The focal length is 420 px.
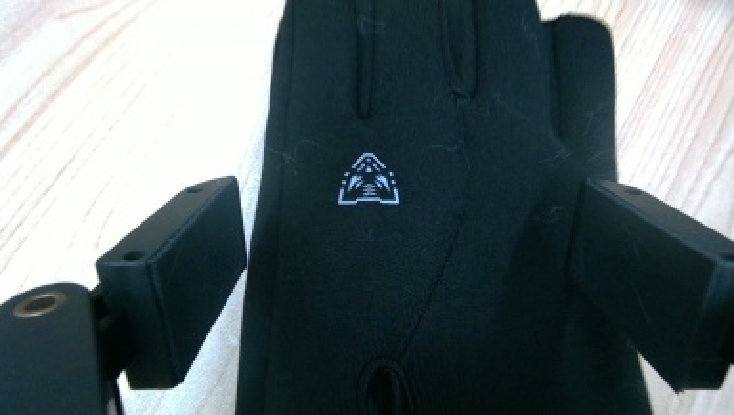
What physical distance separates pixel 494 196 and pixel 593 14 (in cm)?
10.0

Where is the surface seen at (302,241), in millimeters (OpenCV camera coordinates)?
(-17, 9, 108)

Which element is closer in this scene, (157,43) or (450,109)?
(450,109)

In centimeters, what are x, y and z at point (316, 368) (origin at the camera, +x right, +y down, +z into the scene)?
(-1.2, 3.9, 10.0)

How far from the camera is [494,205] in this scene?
0.370 ft

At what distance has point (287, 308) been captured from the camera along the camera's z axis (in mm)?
104

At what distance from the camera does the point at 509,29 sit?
0.138 metres

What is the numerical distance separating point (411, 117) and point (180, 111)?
0.080 metres

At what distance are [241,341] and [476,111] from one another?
0.310 feet

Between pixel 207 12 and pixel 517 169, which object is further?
pixel 207 12

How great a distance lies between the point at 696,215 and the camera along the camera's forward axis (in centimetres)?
13.3

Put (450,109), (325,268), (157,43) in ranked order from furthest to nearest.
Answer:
(157,43) > (450,109) > (325,268)

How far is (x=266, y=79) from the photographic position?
14.8cm

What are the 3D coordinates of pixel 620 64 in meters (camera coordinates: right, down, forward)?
(0.095, -0.054, 0.151)

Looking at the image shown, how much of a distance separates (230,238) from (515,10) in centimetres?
12.2

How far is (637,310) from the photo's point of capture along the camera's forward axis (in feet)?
0.247

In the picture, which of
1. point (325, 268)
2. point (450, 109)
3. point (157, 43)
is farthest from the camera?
point (157, 43)

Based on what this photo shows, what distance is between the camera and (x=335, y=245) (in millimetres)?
107

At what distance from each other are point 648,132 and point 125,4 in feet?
0.649

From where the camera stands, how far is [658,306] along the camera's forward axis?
0.232 ft

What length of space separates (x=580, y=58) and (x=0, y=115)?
199 mm

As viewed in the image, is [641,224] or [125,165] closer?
[641,224]

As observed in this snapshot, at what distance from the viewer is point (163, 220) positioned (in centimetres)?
7.7
